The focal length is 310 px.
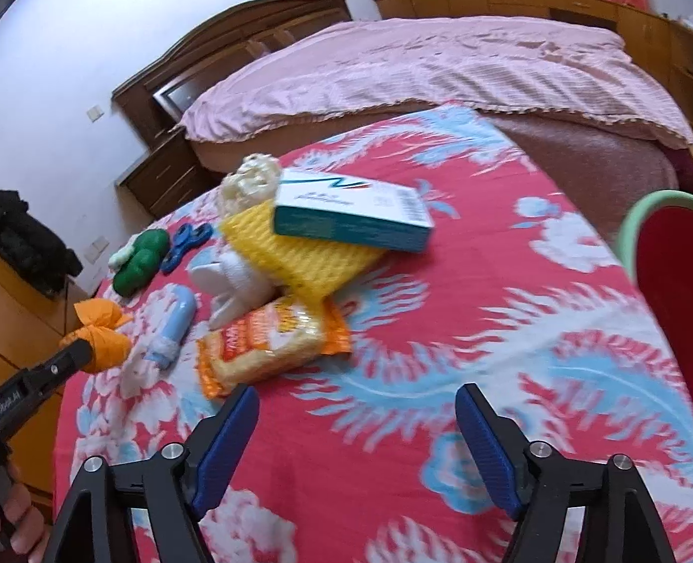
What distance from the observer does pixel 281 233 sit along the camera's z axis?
0.524ft

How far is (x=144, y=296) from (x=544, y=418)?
35.3 centimetres

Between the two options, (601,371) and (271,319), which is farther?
(271,319)

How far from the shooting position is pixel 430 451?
11.4cm

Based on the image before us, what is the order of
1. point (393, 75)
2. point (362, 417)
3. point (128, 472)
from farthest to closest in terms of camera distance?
1. point (393, 75)
2. point (362, 417)
3. point (128, 472)

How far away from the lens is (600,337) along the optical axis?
11.1 centimetres

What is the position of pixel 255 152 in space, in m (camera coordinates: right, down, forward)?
(-0.345, -0.494, 1.064)

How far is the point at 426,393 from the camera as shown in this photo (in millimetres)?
130

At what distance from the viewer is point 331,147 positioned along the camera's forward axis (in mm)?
323

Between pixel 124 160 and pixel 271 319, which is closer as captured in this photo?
pixel 271 319

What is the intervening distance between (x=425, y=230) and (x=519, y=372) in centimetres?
9.1

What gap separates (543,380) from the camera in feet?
0.37

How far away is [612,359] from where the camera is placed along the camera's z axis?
0.334ft

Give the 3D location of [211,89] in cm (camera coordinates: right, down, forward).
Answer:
(-78.0, -112.0, 140.3)

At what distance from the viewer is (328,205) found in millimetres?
157

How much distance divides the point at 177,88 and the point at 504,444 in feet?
6.77

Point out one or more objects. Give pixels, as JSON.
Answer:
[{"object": "bin", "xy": [636, 234]}]

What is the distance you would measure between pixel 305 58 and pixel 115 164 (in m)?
1.23
